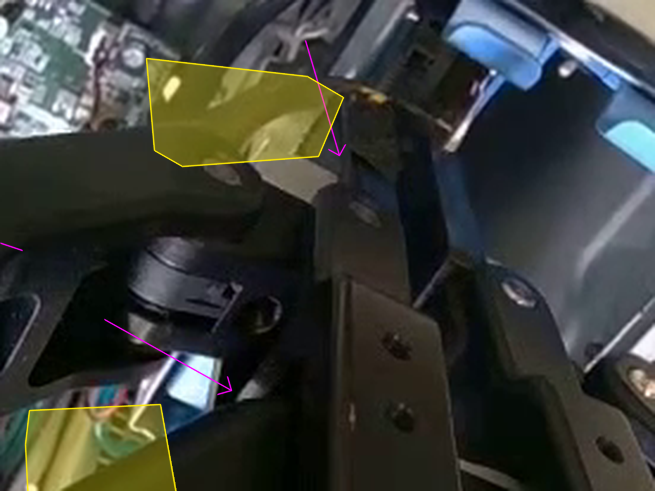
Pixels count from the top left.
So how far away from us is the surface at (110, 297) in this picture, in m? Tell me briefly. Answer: Maybe 0.103 m.
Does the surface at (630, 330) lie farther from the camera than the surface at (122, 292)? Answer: Yes.
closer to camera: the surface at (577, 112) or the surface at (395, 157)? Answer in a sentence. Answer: The surface at (395, 157) is closer.
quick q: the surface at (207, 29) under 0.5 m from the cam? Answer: Yes.
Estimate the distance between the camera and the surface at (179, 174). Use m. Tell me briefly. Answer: Depth: 0.103 m.
